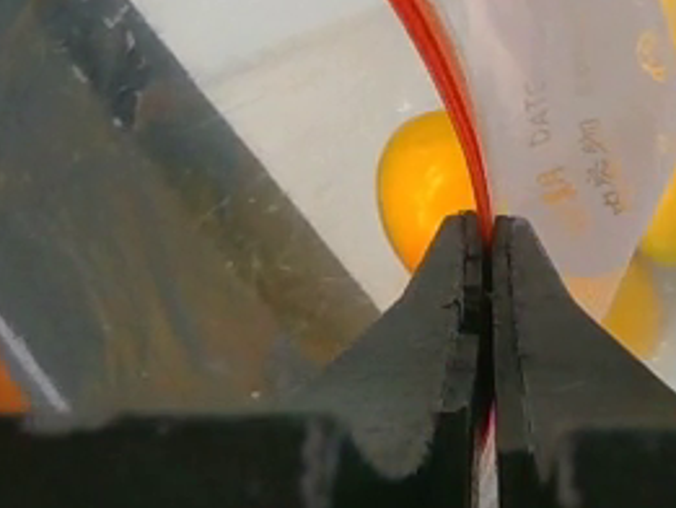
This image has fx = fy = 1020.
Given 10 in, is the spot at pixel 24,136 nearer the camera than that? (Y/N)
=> N
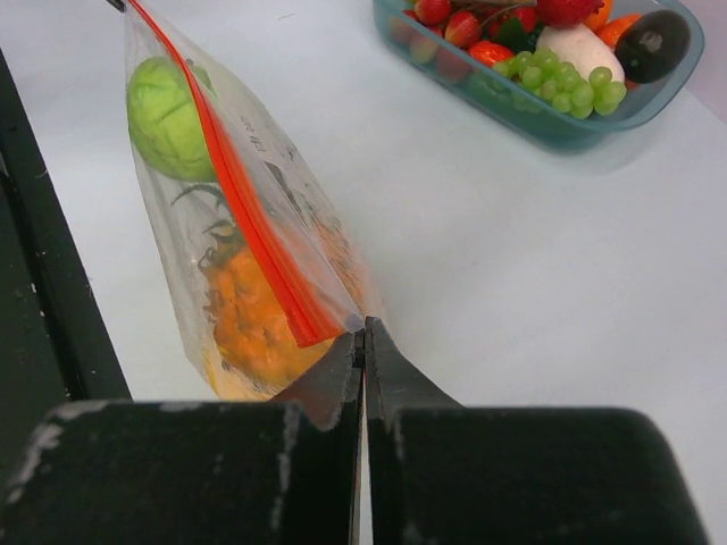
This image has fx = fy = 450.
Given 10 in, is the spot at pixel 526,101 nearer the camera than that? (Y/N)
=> N
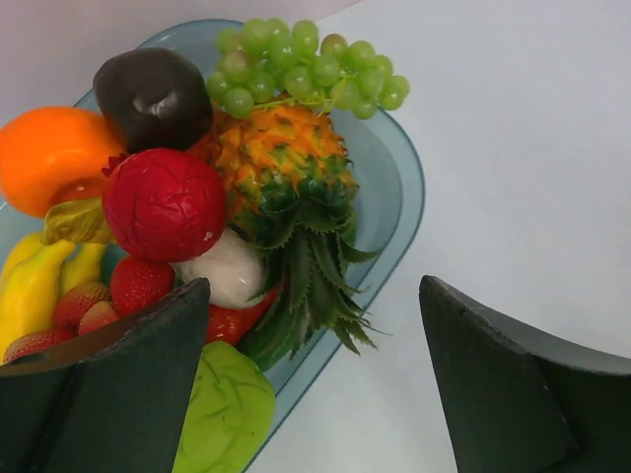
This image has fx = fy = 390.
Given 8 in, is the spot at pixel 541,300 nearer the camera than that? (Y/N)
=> N
